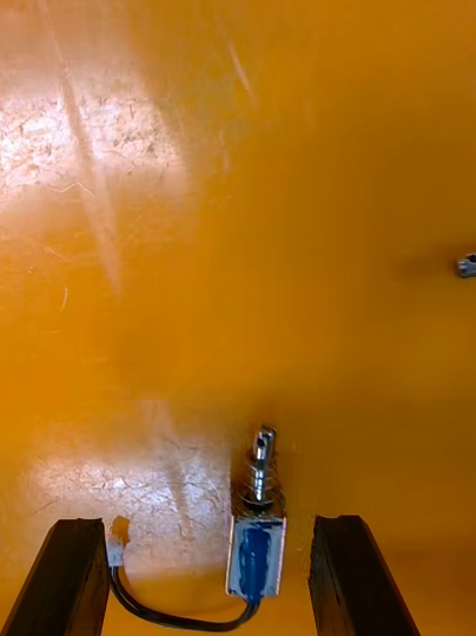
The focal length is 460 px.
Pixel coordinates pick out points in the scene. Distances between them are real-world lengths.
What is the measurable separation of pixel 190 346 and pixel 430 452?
0.073 metres

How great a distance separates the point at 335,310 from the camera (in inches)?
4.58

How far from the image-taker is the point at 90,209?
10.6cm

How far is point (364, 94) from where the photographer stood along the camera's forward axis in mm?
100

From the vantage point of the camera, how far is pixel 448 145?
104 millimetres

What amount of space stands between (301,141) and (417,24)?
0.032 m

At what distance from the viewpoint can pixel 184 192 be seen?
0.347ft

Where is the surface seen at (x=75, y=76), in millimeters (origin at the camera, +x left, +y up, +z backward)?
(35, 52, -97)

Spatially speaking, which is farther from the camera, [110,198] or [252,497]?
[252,497]

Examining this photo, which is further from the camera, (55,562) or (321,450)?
(321,450)

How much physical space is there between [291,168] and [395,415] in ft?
0.231

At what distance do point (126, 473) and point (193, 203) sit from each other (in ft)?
0.255

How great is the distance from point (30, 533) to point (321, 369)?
10.1 centimetres

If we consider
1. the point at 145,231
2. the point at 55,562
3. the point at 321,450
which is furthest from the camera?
the point at 321,450

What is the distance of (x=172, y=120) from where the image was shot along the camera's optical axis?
0.330 feet

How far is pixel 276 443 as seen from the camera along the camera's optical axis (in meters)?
0.128

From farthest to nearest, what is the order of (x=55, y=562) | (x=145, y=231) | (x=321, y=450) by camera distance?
(x=321, y=450)
(x=145, y=231)
(x=55, y=562)

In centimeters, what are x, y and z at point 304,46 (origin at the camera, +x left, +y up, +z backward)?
(-1.4, 5.7, -9.7)

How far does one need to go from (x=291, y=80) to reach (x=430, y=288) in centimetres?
5.8

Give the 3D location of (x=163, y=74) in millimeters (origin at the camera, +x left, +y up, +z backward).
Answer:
(16, 52, -97)

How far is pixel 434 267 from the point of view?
11.3cm

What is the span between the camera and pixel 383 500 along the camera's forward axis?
136mm

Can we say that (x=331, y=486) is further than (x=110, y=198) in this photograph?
Yes
